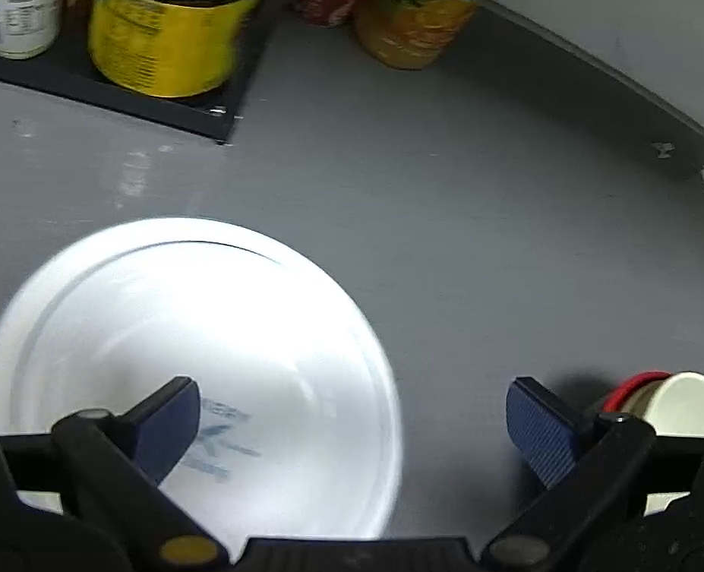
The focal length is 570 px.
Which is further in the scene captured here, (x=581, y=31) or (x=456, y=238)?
(x=581, y=31)

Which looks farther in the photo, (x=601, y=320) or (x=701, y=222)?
(x=701, y=222)

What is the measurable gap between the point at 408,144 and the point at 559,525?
0.378 meters

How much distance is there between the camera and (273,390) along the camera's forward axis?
0.302 m

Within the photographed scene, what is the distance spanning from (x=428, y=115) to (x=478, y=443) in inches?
10.01

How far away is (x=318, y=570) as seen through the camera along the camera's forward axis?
0.192 feet

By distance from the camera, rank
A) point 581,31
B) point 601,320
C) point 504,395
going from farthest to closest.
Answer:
point 581,31, point 601,320, point 504,395

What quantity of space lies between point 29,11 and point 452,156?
32.2cm

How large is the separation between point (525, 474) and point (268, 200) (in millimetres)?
248

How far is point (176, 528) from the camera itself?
6.7 centimetres

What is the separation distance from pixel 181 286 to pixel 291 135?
0.465ft

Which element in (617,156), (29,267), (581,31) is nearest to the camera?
(29,267)

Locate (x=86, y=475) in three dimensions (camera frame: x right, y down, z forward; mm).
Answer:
(-41, 30, 79)

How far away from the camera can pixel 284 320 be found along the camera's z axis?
30.8 cm

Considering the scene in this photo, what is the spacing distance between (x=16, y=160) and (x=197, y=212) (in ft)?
0.387

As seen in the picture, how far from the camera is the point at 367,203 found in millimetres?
385

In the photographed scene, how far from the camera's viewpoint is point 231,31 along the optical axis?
290 mm

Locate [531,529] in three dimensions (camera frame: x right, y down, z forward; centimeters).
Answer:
(2.3, 3.2, 6.8)

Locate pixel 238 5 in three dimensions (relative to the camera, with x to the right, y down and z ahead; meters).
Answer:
(-0.061, -0.148, 0.274)

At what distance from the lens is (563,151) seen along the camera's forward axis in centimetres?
50.3

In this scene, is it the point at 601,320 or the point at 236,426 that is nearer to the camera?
the point at 236,426

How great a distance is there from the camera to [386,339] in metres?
0.354

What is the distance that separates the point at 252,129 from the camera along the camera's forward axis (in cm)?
36.7
